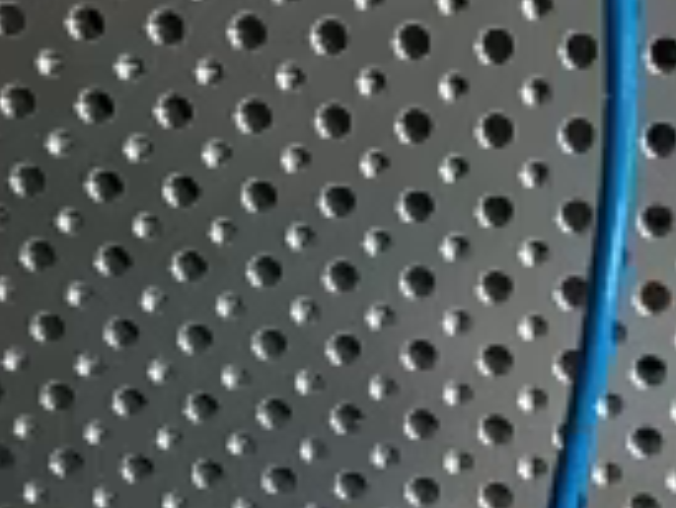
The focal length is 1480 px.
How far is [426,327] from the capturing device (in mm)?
385

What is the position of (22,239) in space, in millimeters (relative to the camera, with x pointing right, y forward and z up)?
(-81, 407, 3)

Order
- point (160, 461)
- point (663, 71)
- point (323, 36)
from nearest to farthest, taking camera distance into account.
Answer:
point (663, 71) → point (323, 36) → point (160, 461)

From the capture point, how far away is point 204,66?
0.38 metres

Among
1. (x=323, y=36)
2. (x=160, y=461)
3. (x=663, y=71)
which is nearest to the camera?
(x=663, y=71)

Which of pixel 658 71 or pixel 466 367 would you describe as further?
pixel 466 367

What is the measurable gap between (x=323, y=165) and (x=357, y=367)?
5.4cm

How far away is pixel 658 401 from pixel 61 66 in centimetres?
17.0

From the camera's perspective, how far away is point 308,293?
391 millimetres

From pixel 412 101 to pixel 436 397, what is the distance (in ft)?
0.26

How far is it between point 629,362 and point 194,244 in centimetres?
11.6

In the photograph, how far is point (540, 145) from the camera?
36.2 centimetres

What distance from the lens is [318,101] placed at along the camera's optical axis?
0.37 metres

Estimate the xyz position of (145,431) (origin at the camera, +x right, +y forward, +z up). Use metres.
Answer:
(-0.052, 0.417, -0.049)

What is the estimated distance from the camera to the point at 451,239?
14.84 inches

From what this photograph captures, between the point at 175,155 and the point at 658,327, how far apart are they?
12.9cm

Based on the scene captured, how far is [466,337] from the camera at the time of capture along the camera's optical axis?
0.38 meters

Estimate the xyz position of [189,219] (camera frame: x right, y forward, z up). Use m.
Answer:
(-0.037, 0.393, 0.008)

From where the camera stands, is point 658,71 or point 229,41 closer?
point 658,71

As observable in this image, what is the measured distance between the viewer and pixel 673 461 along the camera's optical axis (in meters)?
0.38

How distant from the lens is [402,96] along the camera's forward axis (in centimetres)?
36.7

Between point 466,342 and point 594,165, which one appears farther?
point 466,342

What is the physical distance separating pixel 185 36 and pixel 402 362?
0.314 feet
